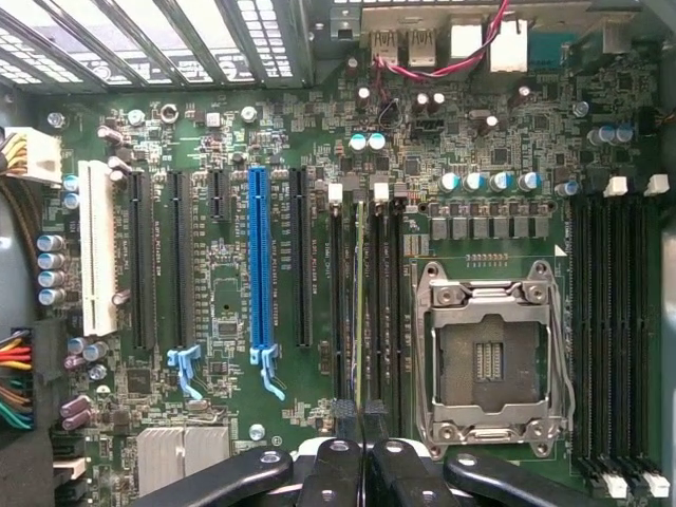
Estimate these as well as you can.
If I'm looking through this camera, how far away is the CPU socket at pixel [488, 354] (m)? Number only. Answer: 0.216
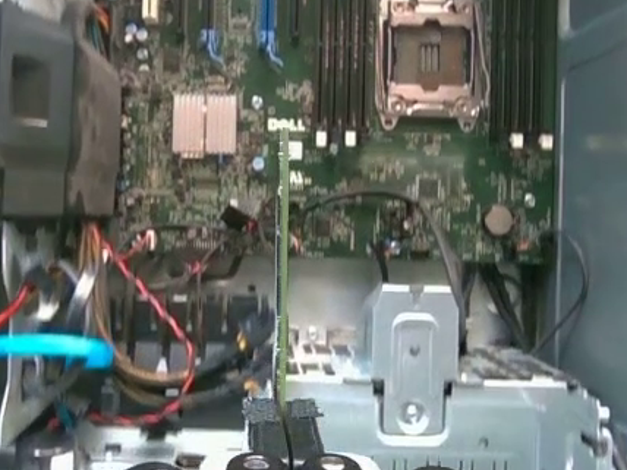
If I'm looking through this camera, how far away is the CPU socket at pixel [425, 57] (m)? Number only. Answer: 0.412
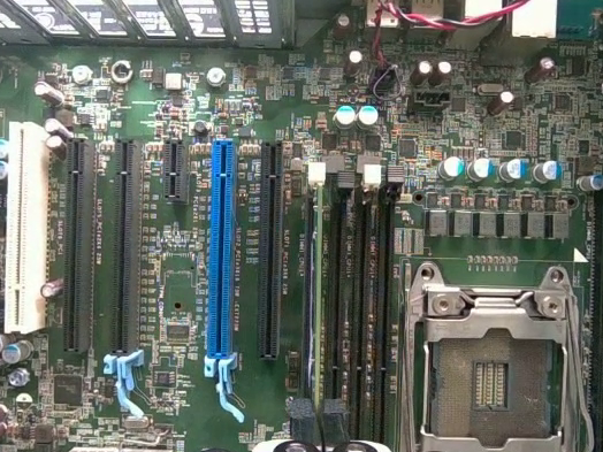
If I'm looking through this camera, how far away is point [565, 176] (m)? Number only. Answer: 0.201
